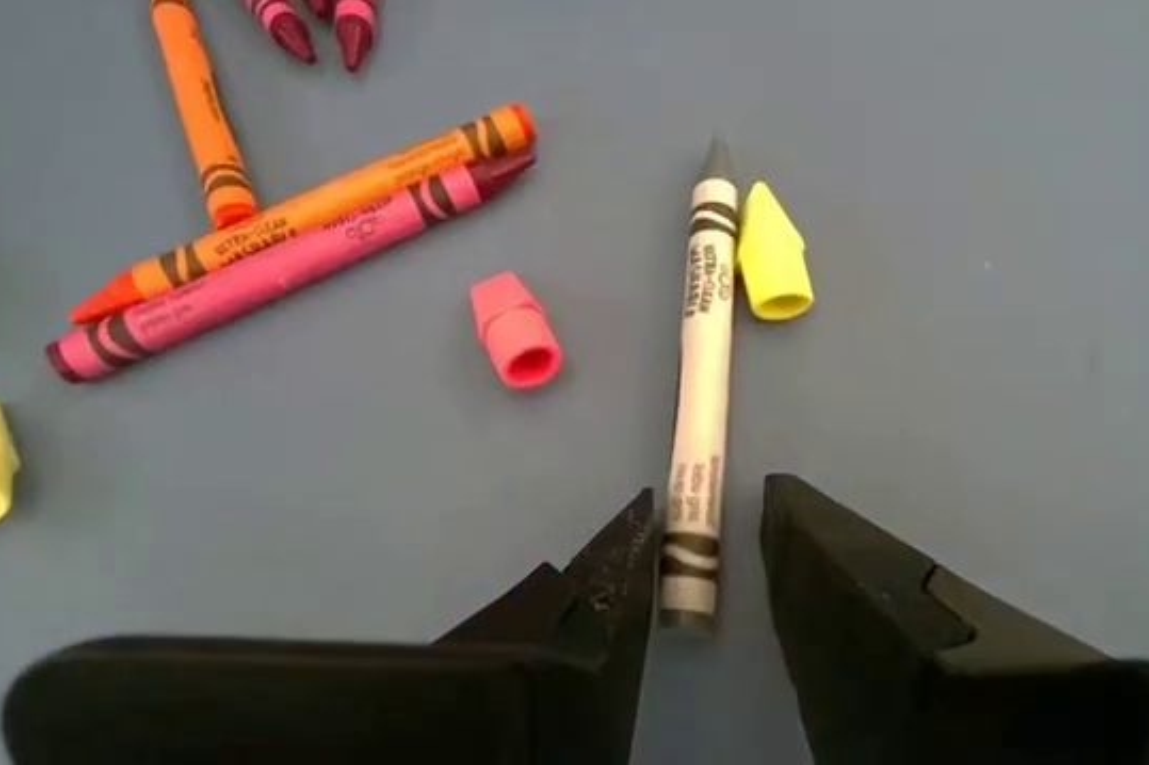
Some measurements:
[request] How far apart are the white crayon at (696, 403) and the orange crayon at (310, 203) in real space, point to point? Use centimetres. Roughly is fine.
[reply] A straight line from the white crayon at (696, 403) to the orange crayon at (310, 203) would be 7 centimetres long.
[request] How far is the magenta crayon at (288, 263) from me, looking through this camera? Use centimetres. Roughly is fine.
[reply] Relative to the camera, the magenta crayon at (288, 263) sits at a depth of 11 centimetres.
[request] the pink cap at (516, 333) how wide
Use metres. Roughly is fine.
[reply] For the pink cap at (516, 333), the width is 0.01 metres.
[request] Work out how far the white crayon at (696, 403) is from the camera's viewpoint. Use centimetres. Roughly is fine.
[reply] The z-distance from the camera to the white crayon at (696, 403) is 10 centimetres.
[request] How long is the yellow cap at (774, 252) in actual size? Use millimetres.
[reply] The length of the yellow cap at (774, 252) is about 25 millimetres.
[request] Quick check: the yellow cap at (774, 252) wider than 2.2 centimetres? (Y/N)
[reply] N
